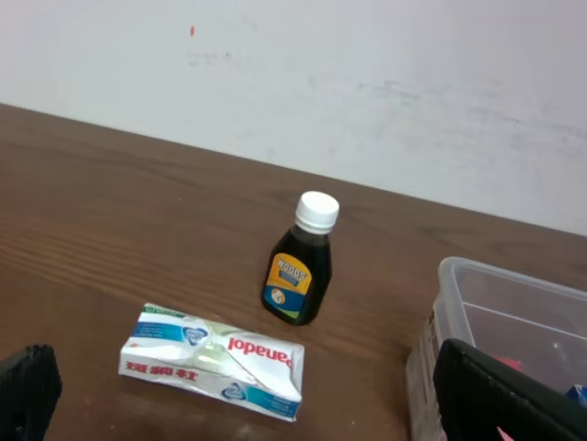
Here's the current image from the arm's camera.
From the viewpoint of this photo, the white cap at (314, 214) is 290 mm away.
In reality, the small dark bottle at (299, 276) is 45 mm wide.
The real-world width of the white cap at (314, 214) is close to 30 mm.
